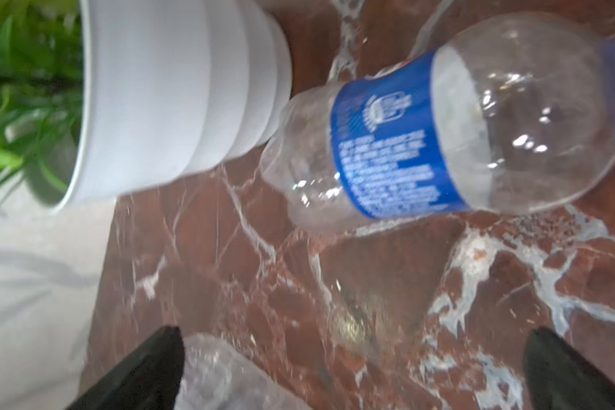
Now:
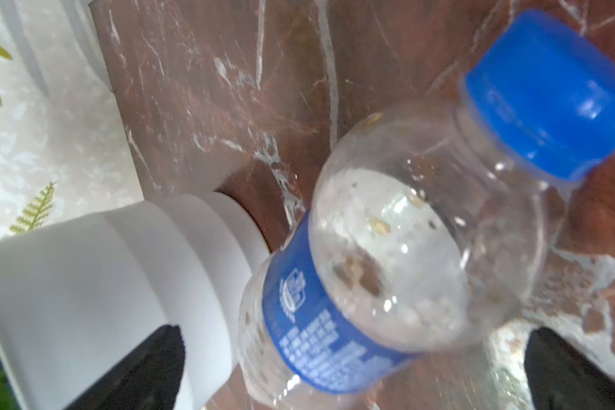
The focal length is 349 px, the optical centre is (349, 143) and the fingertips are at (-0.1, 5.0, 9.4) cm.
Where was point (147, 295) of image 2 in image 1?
[205, 58]
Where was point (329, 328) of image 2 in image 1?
[413, 146]
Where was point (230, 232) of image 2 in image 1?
[275, 56]
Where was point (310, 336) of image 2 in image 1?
[384, 147]
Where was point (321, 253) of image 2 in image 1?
[445, 90]
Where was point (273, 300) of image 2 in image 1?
[352, 109]
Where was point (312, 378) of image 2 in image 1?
[352, 183]
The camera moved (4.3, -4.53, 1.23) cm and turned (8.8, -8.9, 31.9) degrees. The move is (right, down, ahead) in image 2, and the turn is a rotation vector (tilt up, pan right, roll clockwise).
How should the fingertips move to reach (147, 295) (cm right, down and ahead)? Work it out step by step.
In image 1: (205, 58)
Lens distortion: small, but non-square pixels can throw off triangulation
Depth by eye ~ 15.2 cm
Right of the camera ~ -8.8 cm
Down from the camera ~ 6.2 cm
Offset = (right, down, depth) - fingertips = (-8.8, 6.2, 15.2) - (-0.1, 5.0, 9.4) = (-8.7, 1.2, 5.8) cm
Would closing now pinch that exact spot? no
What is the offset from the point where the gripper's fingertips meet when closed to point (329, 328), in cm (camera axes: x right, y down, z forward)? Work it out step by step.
In image 1: (413, 146)
Lens distortion: small
Corrected for the turn = (413, 146) rotated by (-8.8, 8.9, -31.9) degrees = (475, 147)
Shift in y = 147 - 328 = -181 px
Pixels from centre = 147 - 143 = 4 px
Depth = (focal length * move down - pixels from centre * move ahead) / shift = (349 * (-4.53) - 4 * 1.23) / (-181) = (-1580.97 - 4.92) / (-181) = -1585.89 / (-181) = 8.8 cm
Right of the camera ~ -0.5 cm
Down from the camera ~ 4.3 cm
Offset = (right, down, depth) - fingertips = (-0.5, 4.3, 8.8) - (-0.1, 5.0, 9.4) = (-0.4, -0.7, -0.6) cm
Would closing now pinch that exact spot? yes
